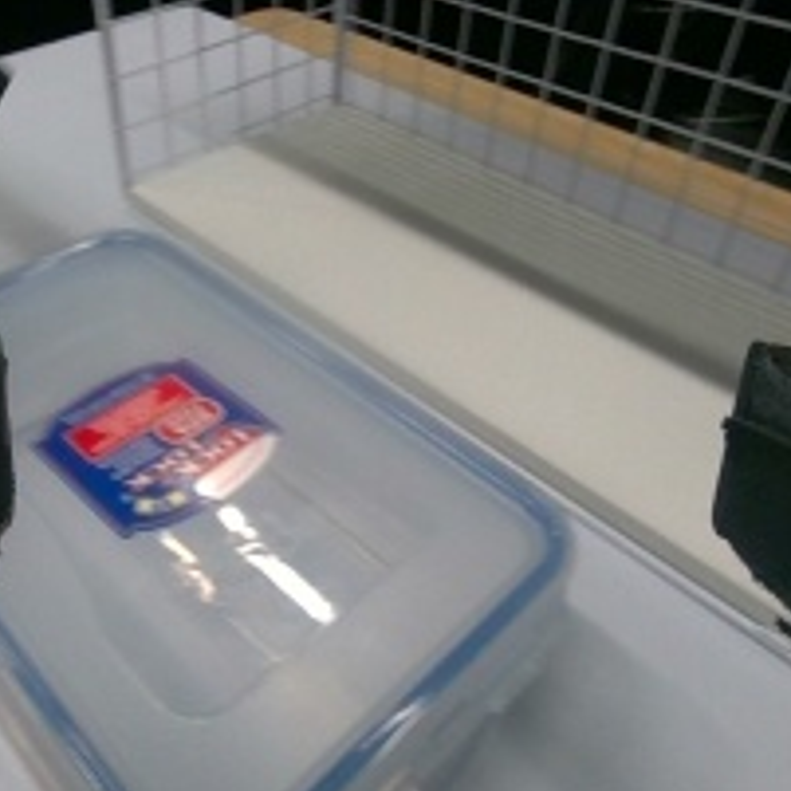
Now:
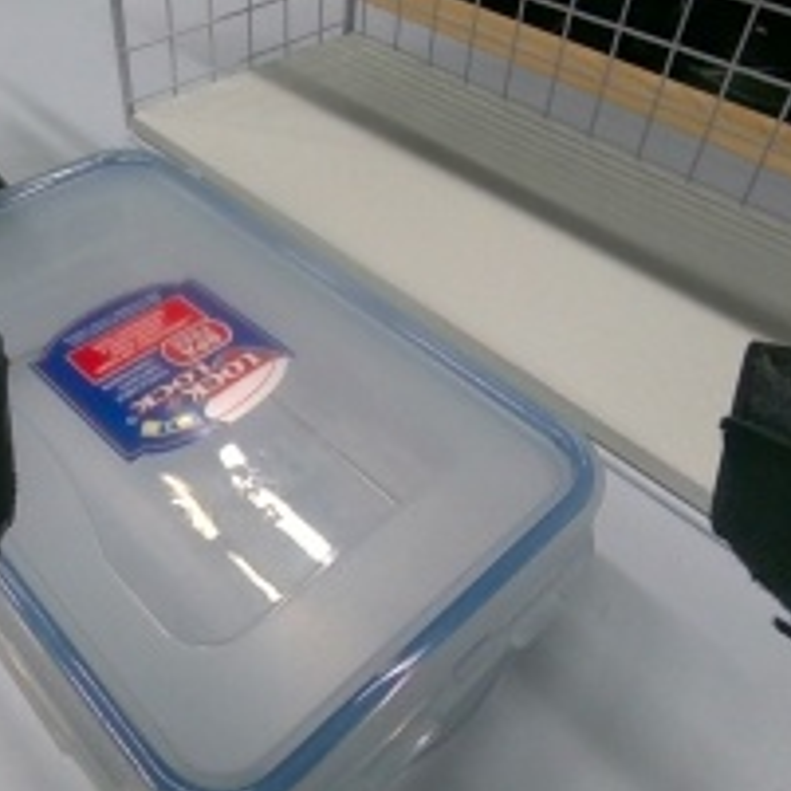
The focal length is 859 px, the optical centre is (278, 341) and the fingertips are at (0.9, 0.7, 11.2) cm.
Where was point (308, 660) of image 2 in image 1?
[299, 725]
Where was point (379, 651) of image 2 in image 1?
[369, 712]
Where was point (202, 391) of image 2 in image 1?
[194, 469]
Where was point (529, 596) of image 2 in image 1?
[507, 661]
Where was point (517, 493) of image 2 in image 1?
[498, 558]
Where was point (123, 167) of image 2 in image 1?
[120, 247]
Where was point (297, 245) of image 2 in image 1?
[283, 323]
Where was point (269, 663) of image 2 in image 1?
[261, 730]
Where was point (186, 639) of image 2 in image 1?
[181, 711]
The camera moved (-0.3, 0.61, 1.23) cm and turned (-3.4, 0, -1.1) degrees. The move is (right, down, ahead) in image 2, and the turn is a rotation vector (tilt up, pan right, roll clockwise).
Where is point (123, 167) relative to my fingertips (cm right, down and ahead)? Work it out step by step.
Same point in image 1: (120, 247)
Lens distortion: small
Without the rotation = (120, 247) rotated by (3.4, 0, 1.1) degrees = (121, 192)
Parallax in y = 192 - 167 = 25 px
Pixels from centre = 192 - 341 = -149 px
Depth = (focal length × move down - pixels from centre × move ahead) / parallax = (859 × 0.61 - (-149) × 1.23) / 25 = (523.99 - (-183.27)) / 25 = 707.26 / 25 = 28.3 cm
Right of the camera = (x - centre x) × depth / focal length = (123 - 278) × 28.3 / 859 = -5.1 cm
Down from the camera = (y - centre y) × depth / focal length = (167 - 341) × 28.3 / 859 = -5.7 cm
From the fingertips = (right, down, depth) - fingertips = (-5.1, -5.7, 28.3) - (0.9, 0.7, 11.2) = (-6.0, -6.4, 17.1) cm
Would closing now pinch that exact spot? no
